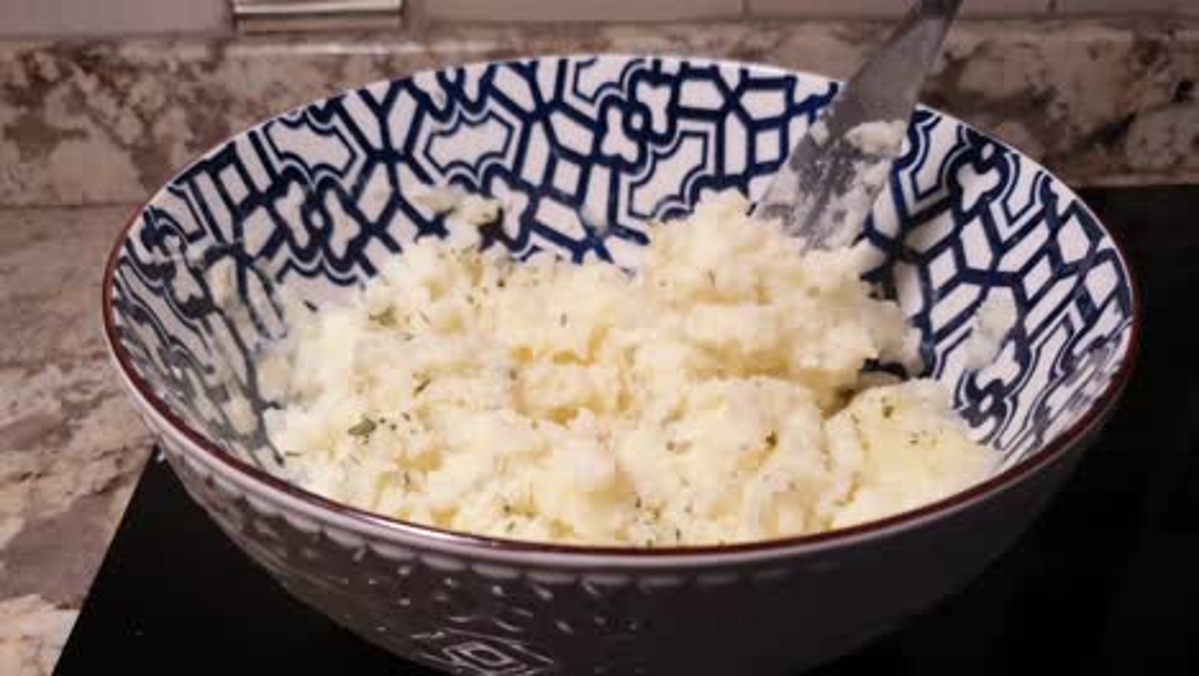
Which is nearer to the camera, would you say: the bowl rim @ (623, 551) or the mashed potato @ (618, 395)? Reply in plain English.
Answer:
Closer: the bowl rim
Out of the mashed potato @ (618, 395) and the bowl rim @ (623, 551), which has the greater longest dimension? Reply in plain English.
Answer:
Going with the bowl rim.
